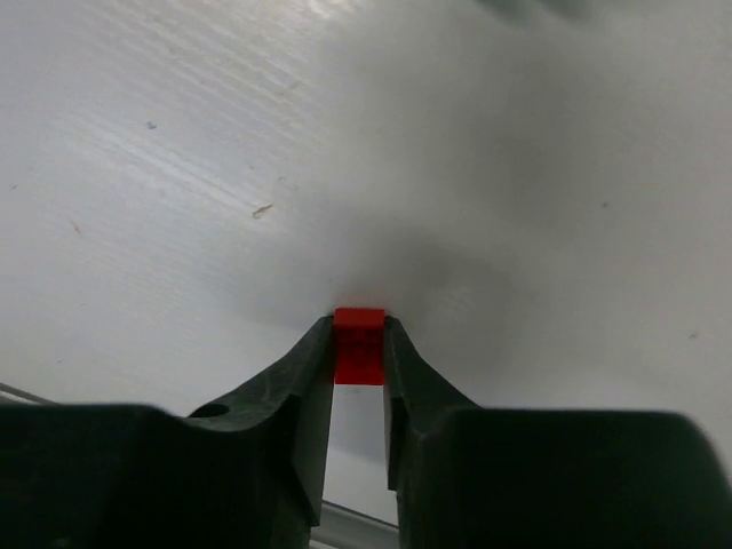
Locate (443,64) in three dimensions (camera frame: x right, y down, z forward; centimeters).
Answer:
(1.7, -5.3, 11.4)

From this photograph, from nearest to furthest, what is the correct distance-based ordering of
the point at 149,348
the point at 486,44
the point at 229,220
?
the point at 486,44 < the point at 229,220 < the point at 149,348

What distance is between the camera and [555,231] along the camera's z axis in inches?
5.24

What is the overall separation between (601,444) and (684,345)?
148 millimetres

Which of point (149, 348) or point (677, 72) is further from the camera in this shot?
point (149, 348)

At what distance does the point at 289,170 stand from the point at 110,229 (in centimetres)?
6.0

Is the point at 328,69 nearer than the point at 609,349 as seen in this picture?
Yes

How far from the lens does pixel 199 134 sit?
12.3cm

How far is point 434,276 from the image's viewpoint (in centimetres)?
14.1

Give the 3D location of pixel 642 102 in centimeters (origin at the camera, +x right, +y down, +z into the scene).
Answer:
(7.0, -4.4, 11.6)

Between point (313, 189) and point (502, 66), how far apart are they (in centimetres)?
6.0

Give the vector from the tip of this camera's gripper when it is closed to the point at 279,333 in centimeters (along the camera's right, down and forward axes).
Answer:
(-2.7, 0.2, 0.3)

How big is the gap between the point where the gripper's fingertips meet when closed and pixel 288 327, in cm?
2.4

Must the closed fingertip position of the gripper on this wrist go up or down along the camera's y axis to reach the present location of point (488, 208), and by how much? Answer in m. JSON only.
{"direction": "up", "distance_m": 0.037}

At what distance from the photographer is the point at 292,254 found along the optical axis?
5.47 inches

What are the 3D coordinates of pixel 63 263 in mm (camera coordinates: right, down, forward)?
(-100, -2, 143)

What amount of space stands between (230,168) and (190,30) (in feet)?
0.12

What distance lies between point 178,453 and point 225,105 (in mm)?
104

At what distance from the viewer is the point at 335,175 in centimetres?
12.7

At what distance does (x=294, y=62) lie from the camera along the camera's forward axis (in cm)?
11.4

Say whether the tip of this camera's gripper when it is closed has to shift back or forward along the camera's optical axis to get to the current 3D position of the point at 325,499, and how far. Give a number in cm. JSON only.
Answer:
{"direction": "forward", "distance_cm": 4.3}

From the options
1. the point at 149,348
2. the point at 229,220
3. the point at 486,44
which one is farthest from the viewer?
the point at 149,348

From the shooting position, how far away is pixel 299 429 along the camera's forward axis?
0.248 feet

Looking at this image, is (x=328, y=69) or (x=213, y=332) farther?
(x=213, y=332)

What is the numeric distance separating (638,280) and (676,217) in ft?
0.07

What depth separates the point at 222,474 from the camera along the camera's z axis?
4.8cm

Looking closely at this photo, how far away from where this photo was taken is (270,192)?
0.428 feet
